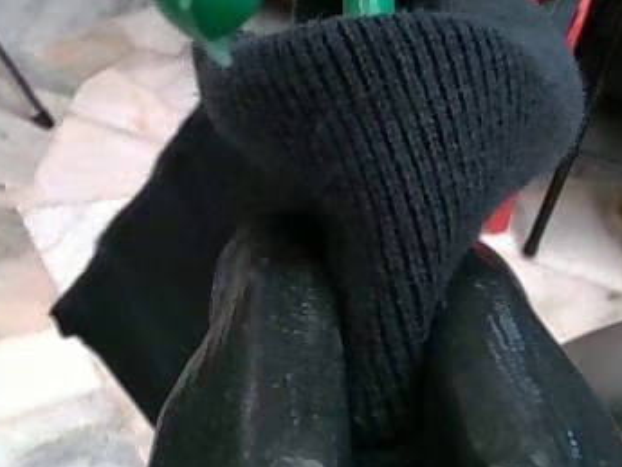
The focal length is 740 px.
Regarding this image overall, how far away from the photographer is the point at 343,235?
2.65 inches

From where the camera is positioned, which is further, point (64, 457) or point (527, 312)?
point (64, 457)

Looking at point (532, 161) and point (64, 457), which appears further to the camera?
point (64, 457)

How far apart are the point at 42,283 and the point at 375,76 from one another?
42.26 inches

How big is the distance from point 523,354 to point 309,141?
0.027 m

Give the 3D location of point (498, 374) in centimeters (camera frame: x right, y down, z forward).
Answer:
(1.5, 1.2, 6.1)

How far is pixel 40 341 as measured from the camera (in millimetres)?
1001

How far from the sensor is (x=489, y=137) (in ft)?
0.225

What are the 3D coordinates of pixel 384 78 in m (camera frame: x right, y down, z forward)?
(0.007, -0.014, 0.064)

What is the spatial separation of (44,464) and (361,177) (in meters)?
0.945

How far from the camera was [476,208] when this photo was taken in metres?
0.069

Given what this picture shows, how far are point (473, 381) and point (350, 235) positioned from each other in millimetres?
17

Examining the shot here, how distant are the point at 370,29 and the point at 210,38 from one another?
0.053ft

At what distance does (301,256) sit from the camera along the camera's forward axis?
0.070m

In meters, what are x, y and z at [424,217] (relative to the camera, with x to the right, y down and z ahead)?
(0.010, -0.001, 0.066)

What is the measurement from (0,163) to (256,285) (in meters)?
1.226

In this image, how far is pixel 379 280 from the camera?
0.066 m

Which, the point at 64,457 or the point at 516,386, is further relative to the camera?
the point at 64,457

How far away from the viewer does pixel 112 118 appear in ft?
4.269

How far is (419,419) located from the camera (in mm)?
67

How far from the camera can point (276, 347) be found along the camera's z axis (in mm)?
61
